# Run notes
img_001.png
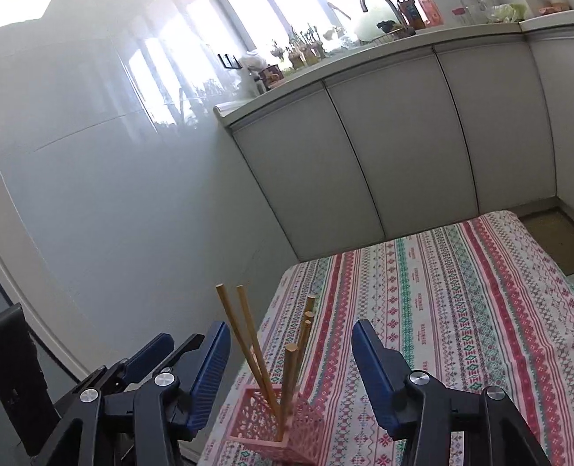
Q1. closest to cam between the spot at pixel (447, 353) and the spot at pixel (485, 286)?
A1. the spot at pixel (447, 353)

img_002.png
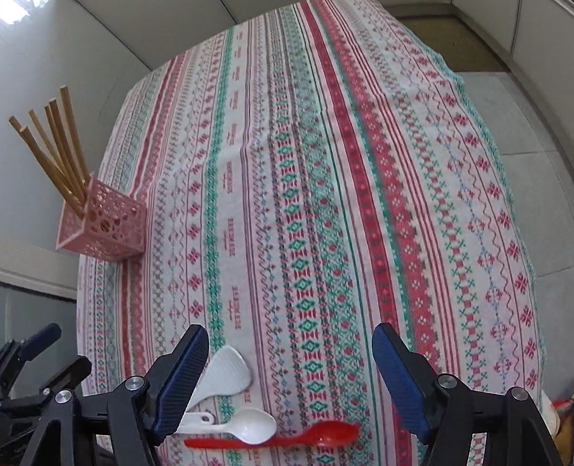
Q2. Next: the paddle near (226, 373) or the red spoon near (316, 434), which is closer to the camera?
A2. the red spoon

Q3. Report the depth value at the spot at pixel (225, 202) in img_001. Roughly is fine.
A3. 34 inches

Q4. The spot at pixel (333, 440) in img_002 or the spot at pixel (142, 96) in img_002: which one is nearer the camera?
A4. the spot at pixel (333, 440) in img_002

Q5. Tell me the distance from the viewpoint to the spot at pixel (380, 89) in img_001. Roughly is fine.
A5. 30 inches

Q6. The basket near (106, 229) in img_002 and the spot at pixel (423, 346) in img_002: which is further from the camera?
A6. the basket near (106, 229) in img_002

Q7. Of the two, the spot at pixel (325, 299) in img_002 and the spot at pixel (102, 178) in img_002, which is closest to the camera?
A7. the spot at pixel (325, 299) in img_002

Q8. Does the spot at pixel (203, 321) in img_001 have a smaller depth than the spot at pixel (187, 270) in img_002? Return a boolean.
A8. false

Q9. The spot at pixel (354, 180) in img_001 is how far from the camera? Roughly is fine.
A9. 38 inches

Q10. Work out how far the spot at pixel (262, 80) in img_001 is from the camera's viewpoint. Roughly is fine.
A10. 48 inches

